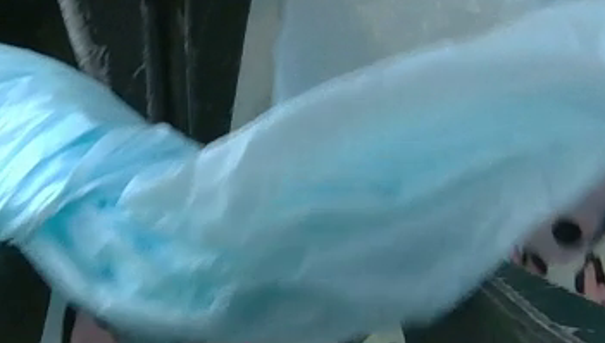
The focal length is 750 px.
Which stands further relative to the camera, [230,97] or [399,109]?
[230,97]

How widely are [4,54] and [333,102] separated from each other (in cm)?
5.6

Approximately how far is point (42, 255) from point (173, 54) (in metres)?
0.045

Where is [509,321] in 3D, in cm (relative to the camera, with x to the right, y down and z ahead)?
(2.4, 1.7, 9.1)

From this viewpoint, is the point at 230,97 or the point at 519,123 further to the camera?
the point at 230,97

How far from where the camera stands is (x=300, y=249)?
0.111 m

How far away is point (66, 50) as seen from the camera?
0.149 metres

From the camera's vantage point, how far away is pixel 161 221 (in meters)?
0.110

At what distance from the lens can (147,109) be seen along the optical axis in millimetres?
133

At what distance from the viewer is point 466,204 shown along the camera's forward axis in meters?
0.116

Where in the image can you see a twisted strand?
(207, 188)

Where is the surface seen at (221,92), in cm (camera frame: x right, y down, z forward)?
(-1.6, -1.5, 14.2)

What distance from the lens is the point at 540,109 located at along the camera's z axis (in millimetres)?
114

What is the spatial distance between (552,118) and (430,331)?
3.8 cm

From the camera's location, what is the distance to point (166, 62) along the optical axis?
0.449 ft

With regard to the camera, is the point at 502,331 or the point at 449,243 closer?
the point at 502,331

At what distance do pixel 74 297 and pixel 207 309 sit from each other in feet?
0.069

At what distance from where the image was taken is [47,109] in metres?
0.114
